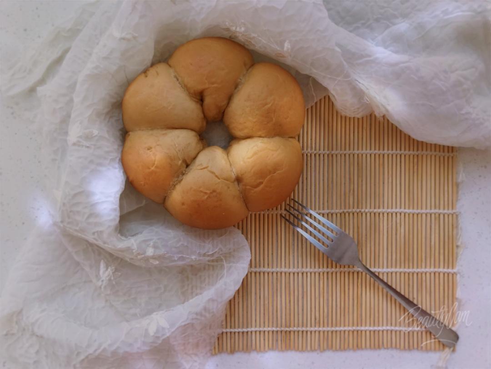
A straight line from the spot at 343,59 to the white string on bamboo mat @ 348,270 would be 18.8 centimeters long.
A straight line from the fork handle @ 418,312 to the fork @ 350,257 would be 8.1 centimeters long.
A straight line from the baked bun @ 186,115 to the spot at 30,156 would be 15.3 centimeters long.
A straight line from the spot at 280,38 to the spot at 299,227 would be 16.7 centimeters long.
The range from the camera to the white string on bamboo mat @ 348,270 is 58.1 centimeters.
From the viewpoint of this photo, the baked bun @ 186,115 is 52.4 centimeters away.
